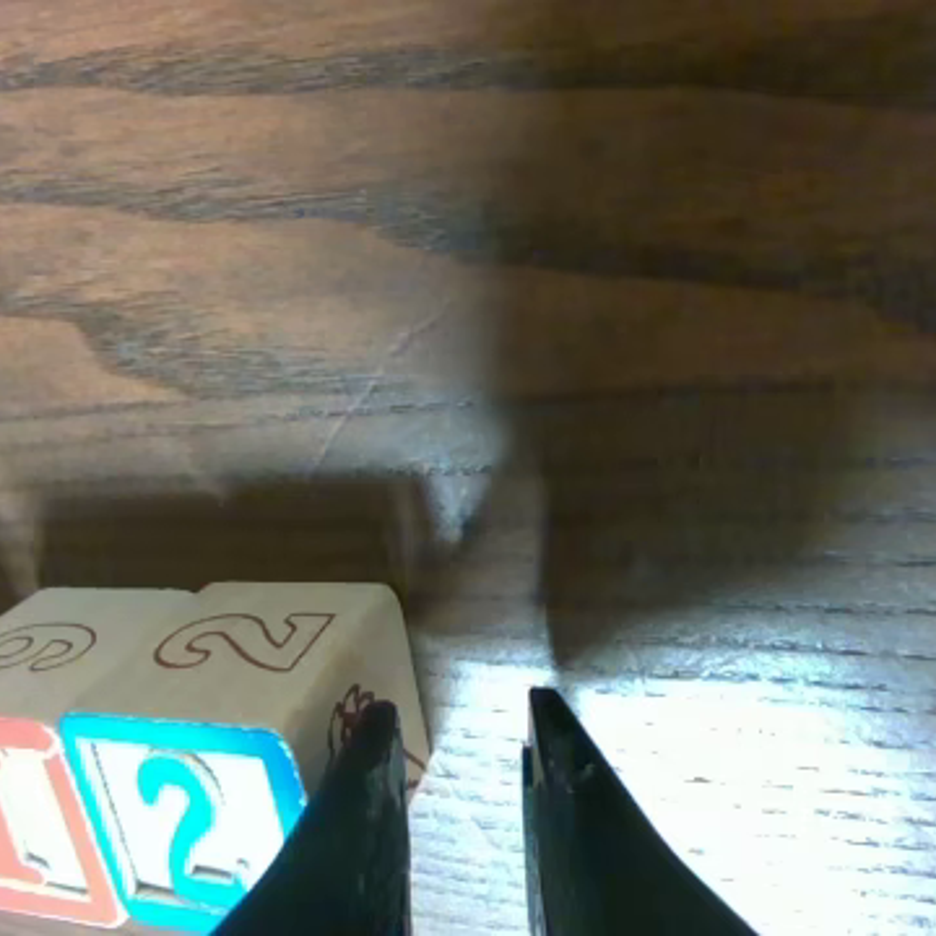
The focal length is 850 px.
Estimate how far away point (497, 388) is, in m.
0.094
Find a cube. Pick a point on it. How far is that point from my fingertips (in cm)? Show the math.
Where the fingertips would meet: at (440, 773), depth ≈ 9.5 cm
Cube: at (204, 739), depth ≈ 8.5 cm
Forward = object depth - fingertip depth = 8.5 - 9.5 = -1.0 cm
Right of the fingertips ≈ -2.4 cm
Down from the fingertips ≈ -0.7 cm
Distance = sqrt(forward^2 + right^2 + down^2) = sqrt((-1.0)^2 + (-2.4)^2 + (-0.7)^2) = 2.7 cm
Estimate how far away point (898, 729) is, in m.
0.093
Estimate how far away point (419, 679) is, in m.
0.111
